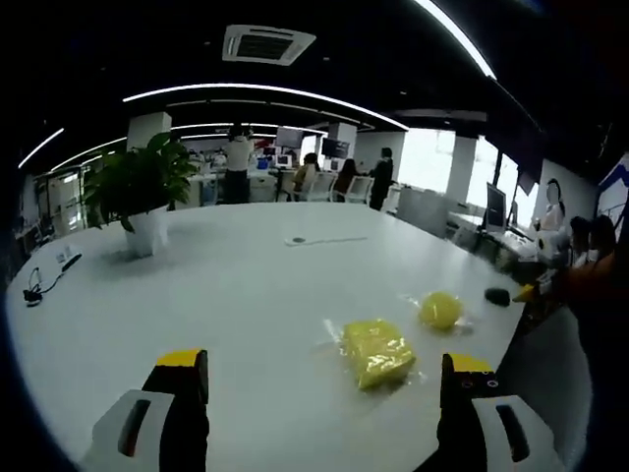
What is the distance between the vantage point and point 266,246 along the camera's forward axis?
56.5 cm

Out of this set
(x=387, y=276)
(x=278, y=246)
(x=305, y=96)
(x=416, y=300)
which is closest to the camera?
(x=416, y=300)

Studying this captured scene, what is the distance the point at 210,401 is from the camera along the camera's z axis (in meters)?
0.17

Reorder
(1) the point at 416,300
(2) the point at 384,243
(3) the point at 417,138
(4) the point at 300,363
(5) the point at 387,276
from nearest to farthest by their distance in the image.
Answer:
1. (4) the point at 300,363
2. (1) the point at 416,300
3. (5) the point at 387,276
4. (2) the point at 384,243
5. (3) the point at 417,138

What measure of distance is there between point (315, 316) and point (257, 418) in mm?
197

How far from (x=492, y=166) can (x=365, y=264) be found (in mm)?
4797

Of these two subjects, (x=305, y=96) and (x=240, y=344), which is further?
(x=305, y=96)

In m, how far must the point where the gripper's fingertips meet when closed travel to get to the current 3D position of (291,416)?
0.14

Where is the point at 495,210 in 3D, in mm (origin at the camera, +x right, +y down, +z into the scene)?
(863, -230, 771)

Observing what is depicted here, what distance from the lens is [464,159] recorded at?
143.81 inches

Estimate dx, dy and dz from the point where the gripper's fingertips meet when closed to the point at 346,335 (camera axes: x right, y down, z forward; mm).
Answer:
(30, 53, 133)

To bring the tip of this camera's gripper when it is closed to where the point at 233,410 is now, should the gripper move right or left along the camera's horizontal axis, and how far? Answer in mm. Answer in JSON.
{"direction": "left", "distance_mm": 98}

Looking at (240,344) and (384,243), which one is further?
(384,243)

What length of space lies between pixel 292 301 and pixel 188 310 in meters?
0.19

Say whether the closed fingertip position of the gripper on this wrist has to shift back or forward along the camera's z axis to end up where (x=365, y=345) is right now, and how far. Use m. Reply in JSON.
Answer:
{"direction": "forward", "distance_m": 0.113}

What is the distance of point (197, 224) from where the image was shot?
664mm

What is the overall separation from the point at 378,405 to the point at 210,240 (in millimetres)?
590

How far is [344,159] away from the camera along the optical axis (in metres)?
3.69

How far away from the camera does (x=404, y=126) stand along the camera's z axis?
435.7 cm

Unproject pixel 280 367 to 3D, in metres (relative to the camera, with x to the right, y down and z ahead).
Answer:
(-0.057, 0.141, 0.235)

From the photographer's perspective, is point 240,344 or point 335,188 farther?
point 335,188

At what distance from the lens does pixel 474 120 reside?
269.3 centimetres

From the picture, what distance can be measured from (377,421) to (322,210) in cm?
96.7

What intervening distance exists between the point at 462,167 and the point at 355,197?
3.03 metres

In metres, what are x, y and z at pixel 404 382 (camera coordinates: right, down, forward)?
(0.106, 0.168, 0.227)

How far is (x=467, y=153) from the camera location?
3551 millimetres

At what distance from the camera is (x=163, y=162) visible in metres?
0.37
